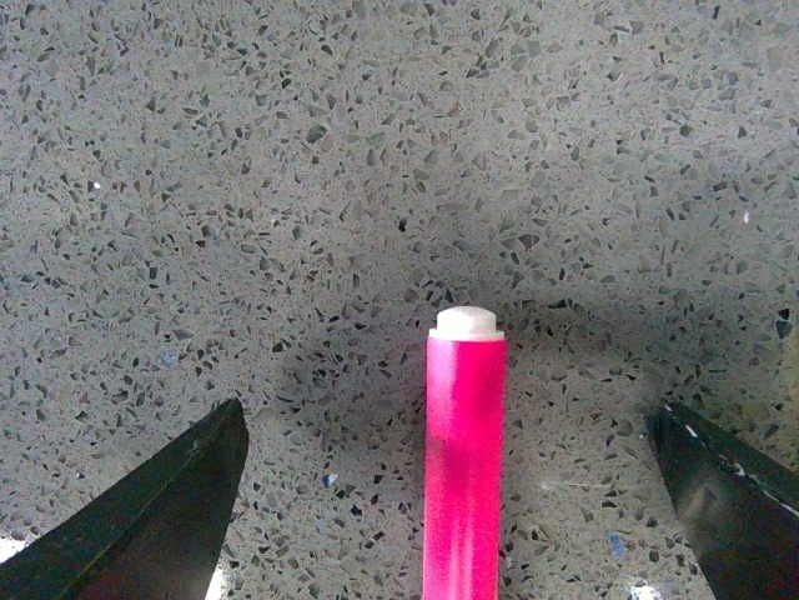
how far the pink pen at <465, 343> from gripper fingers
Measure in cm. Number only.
1.8
